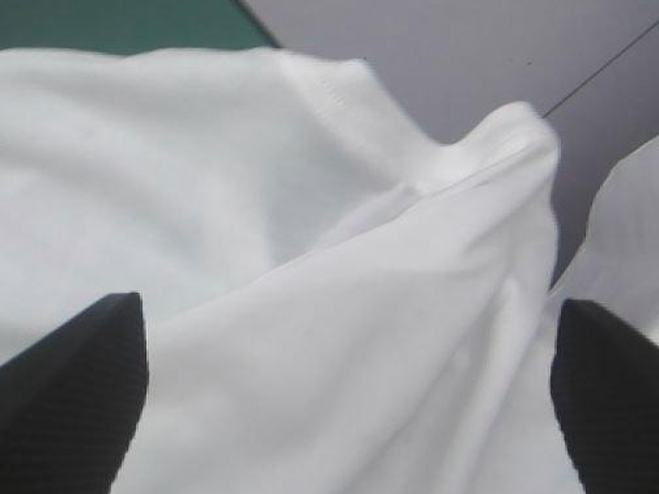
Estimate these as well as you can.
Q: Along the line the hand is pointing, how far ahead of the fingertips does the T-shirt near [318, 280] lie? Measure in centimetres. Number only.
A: 11.7
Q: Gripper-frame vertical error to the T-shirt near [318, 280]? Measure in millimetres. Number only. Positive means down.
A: 55
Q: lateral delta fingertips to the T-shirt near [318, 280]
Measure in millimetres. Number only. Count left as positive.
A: 12
